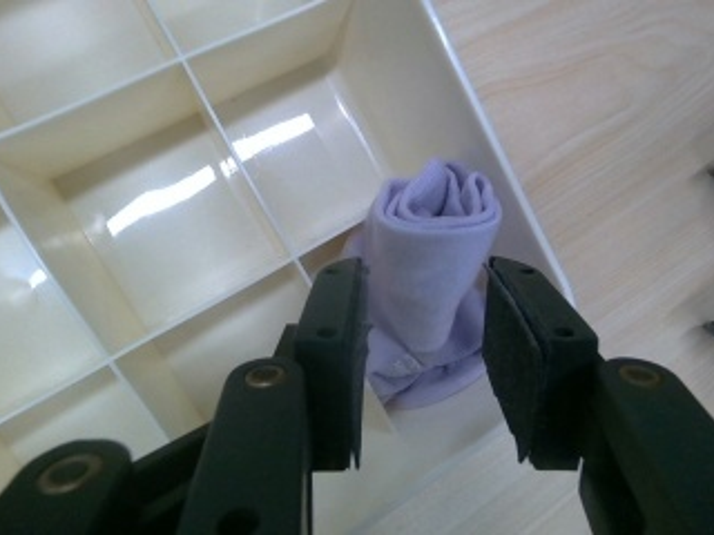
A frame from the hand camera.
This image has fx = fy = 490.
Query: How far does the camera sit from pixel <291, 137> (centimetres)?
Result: 19.0
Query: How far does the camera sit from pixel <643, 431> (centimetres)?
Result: 5.4
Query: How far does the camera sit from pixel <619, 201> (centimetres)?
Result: 22.7
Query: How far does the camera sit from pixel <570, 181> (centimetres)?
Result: 22.0
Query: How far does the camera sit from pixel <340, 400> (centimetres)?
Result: 7.3
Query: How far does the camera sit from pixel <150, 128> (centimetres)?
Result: 17.3
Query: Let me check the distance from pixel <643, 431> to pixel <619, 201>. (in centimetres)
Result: 20.2
